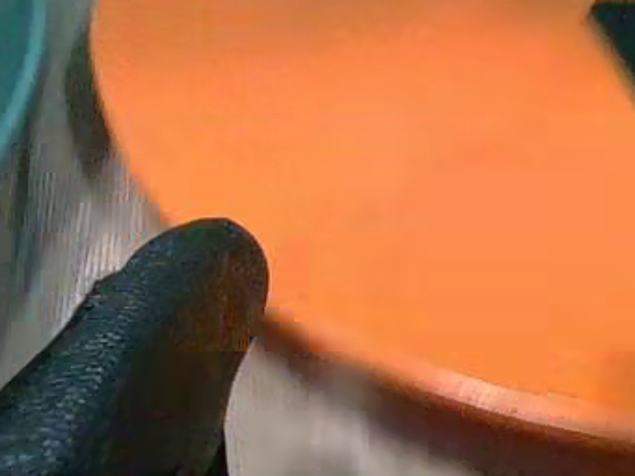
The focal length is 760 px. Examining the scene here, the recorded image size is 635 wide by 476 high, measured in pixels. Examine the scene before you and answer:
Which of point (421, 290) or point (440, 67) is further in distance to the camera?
point (440, 67)

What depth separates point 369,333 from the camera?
0.118 metres

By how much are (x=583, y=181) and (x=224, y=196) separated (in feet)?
0.219

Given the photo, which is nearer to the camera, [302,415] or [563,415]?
[563,415]

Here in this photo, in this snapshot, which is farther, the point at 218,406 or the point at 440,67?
the point at 440,67

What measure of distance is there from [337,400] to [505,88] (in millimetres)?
72

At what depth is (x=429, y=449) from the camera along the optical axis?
0.422 feet

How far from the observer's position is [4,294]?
0.567 feet

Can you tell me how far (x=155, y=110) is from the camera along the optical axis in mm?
166

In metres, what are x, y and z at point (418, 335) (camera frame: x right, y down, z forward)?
(0.016, 0.015, 0.117)

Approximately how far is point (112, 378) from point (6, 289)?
0.116 m

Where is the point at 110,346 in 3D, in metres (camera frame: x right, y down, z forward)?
(-0.018, 0.009, 0.071)

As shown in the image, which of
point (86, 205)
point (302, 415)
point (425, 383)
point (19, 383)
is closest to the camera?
point (19, 383)

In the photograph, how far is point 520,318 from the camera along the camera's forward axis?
0.117m

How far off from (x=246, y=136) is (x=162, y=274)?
7.8 centimetres

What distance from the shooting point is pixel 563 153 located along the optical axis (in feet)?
0.457

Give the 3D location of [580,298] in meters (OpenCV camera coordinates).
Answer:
(0.042, 0.010, 0.118)

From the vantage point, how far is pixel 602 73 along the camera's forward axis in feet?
0.492

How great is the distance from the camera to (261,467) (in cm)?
13.5

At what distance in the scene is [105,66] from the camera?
17.7 cm

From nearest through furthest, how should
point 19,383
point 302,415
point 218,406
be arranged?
point 19,383
point 218,406
point 302,415

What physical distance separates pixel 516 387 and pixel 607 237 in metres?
0.035
